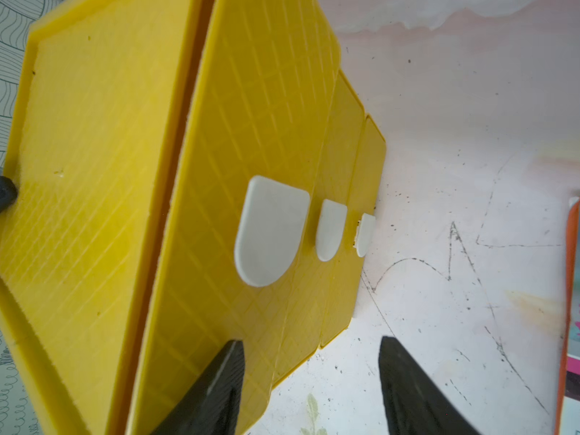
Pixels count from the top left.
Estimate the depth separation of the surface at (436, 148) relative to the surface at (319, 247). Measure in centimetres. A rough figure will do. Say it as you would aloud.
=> seven centimetres
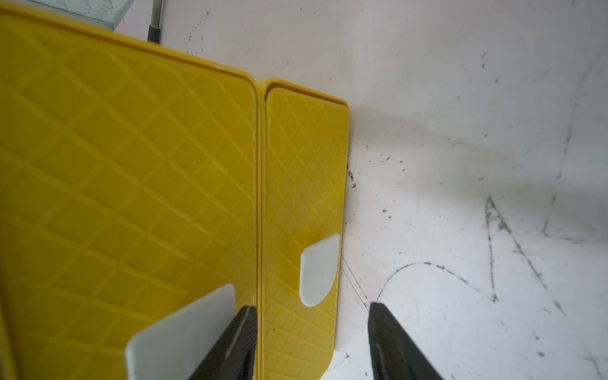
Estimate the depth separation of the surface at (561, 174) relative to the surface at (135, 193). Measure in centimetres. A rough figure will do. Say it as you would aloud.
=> three centimetres
